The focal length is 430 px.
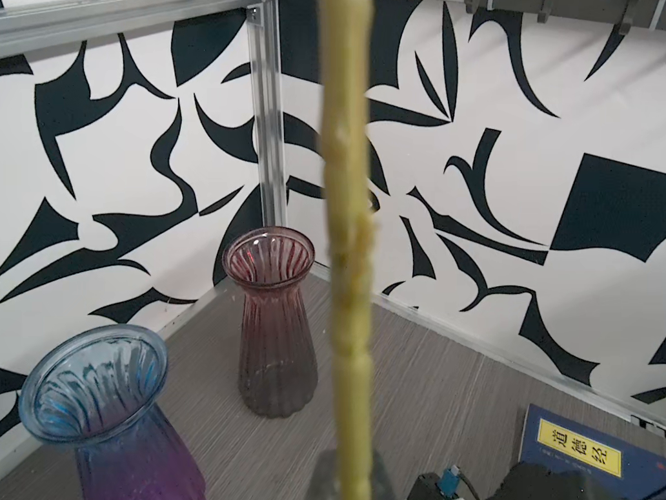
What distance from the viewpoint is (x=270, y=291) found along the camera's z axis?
1.462ft

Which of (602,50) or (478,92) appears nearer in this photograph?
(602,50)

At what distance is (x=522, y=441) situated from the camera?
52.7 centimetres

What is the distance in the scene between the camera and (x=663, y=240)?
0.502m

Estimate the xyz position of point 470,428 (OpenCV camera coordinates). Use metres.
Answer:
(0.177, 0.212, 0.556)

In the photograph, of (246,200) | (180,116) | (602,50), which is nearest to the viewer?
(602,50)

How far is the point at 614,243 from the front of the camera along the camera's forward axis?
535 millimetres

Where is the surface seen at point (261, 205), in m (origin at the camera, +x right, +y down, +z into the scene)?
(-0.132, -0.080, 0.819)

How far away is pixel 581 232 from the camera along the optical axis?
55.1 centimetres

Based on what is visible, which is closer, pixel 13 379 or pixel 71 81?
pixel 71 81

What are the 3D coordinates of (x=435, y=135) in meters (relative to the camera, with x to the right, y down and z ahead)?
(0.145, -0.150, 0.596)

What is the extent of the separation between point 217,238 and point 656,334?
66.4 cm

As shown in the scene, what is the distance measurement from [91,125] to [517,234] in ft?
1.838

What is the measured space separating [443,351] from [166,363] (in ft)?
1.404

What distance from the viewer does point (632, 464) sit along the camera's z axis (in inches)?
19.82

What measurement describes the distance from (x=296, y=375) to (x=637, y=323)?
0.454 m

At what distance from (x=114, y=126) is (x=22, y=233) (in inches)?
5.95

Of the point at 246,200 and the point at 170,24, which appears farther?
the point at 246,200

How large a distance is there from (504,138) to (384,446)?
39.3 cm

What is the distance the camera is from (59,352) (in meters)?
0.352

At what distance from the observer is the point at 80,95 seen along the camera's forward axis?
481mm

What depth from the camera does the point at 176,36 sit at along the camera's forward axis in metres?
0.556

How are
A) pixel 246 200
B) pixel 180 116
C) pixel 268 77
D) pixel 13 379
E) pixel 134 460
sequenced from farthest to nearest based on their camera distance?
pixel 246 200 > pixel 268 77 > pixel 180 116 > pixel 13 379 > pixel 134 460
